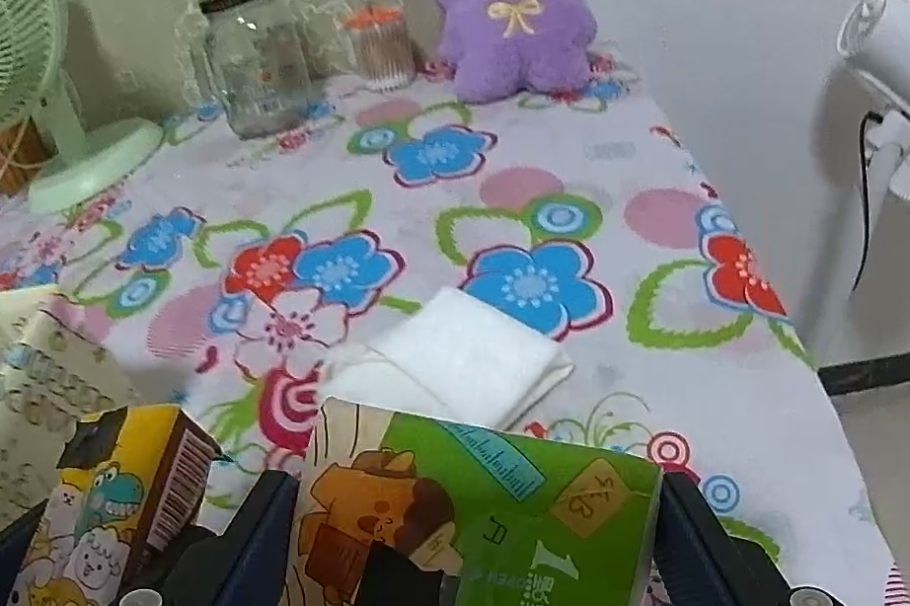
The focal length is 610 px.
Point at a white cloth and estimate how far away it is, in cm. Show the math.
Pixel: (460, 358)
Edge pixels: (372, 341), (568, 375)
Size in the image = √((568 - 372)² + (375 - 341)²) = 199 px
Physical size ≈ 8.5 cm
Distance from the camera = focal length · physical size / size in the image = 610 · 8.5 / 199 = 26.1 cm
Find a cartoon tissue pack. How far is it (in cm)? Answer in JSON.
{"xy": [466, 568], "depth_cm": 10.2}
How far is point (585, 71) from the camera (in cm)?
49.0
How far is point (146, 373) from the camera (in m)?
0.306
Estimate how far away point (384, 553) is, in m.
0.106
